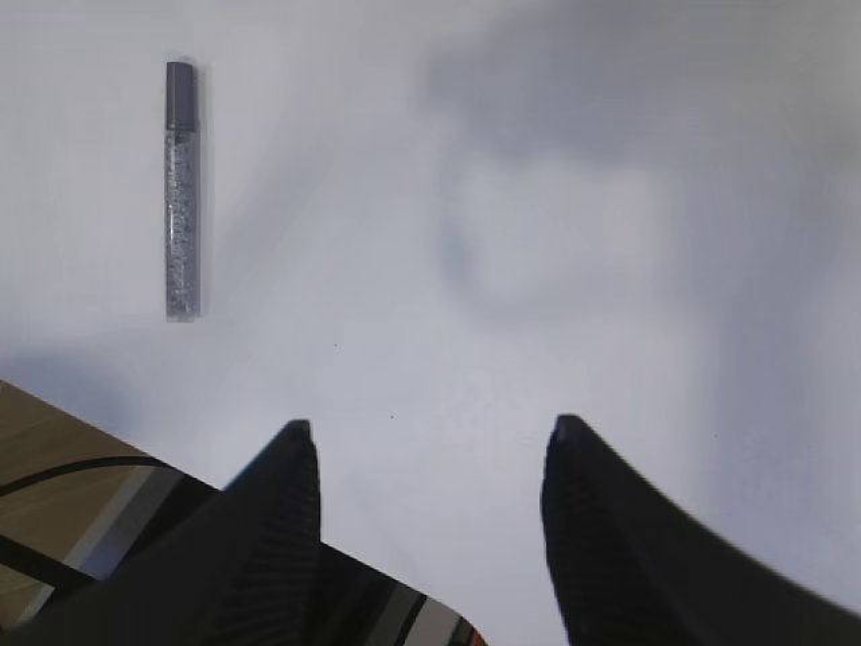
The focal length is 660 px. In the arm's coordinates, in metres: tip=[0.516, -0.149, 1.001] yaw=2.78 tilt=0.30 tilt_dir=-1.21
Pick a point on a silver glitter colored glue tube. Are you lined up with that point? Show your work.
Silver glitter colored glue tube: at (180, 108)
Where the gripper would land: (503, 263)
Offset right in the picture ~ -0.164 m
Offset up in the picture ~ 0.074 m
Picture right, in the arm's axes = (cos(yaw), sin(yaw)) = (cos(2.78), sin(2.78)) = (-0.935, 0.354)
Picture up, in the arm's axes = (-sin(yaw), cos(yaw)) = (-0.354, -0.935)
Move = offset right * picture right + offset up * picture up = -0.164 * (-0.935, 0.354) + 0.074 * (-0.354, -0.935) = (0.127, -0.127) m
Target = tip + move = (0.516, -0.149) + (0.127, -0.127) = (0.643, -0.276) m
Distance to move = sqrt(0.127**2 + (-0.127)**2) = 0.180 m
Lined up (within 0.02 m)? 0.180 >= 0.02, so no
